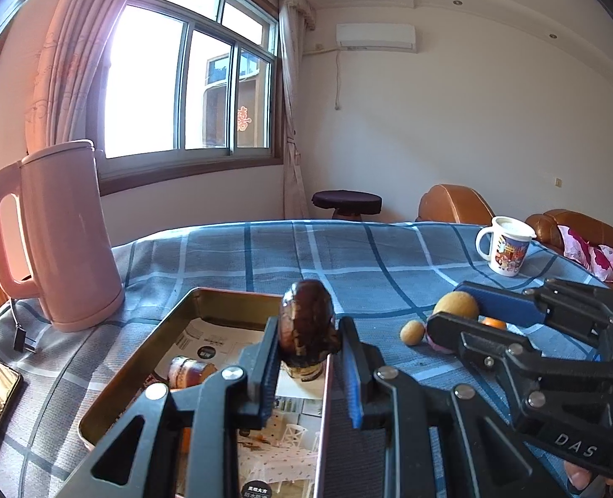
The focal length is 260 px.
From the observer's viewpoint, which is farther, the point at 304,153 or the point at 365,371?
the point at 304,153

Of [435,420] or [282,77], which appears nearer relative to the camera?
[435,420]

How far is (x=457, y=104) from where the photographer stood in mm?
1877

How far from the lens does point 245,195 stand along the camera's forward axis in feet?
6.211

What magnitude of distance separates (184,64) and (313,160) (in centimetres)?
167.5

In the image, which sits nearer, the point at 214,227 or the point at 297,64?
the point at 214,227

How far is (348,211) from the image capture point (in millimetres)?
2092

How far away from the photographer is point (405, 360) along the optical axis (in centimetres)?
22.0

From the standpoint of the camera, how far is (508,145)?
181.3cm

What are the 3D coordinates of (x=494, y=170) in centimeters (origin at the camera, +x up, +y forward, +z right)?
(80.1, 195.9, 186.0)

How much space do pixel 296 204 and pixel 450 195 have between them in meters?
1.495

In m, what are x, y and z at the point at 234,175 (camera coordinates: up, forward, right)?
(0.519, 1.713, -0.507)

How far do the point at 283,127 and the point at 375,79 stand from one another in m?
1.046

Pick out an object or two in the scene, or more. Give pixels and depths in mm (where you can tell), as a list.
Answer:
- printed mug [506, 245]: 372 mm
- dark brown fruit [307, 320]: 96 mm
- small yellow fruit [413, 331]: 235 mm
- blue checked cloth [318, 257]: 395 mm
- pink kettle [61, 241]
- gold tin tray [216, 304]: 259 mm

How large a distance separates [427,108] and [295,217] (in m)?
1.724

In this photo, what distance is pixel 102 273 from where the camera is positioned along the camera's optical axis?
0.259 metres

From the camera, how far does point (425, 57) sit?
1806mm

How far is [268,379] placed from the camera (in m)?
0.077
